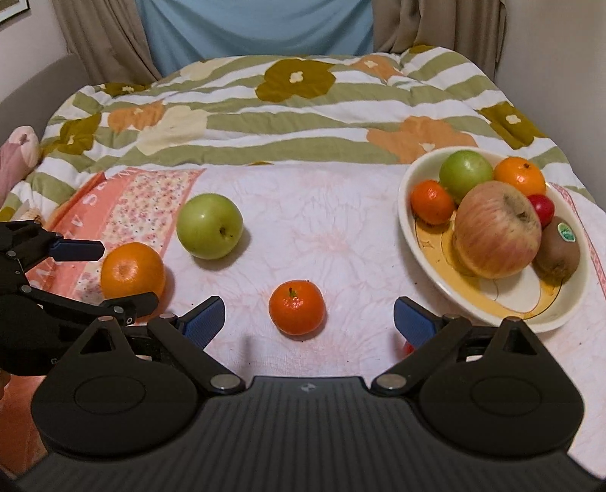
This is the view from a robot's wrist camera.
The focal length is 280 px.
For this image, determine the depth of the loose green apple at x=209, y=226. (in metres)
Approx. 0.208 m
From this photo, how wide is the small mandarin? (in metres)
Approx. 0.037 m
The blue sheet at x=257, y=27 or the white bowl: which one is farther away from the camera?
The blue sheet
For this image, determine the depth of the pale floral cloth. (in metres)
Approx. 0.236 m
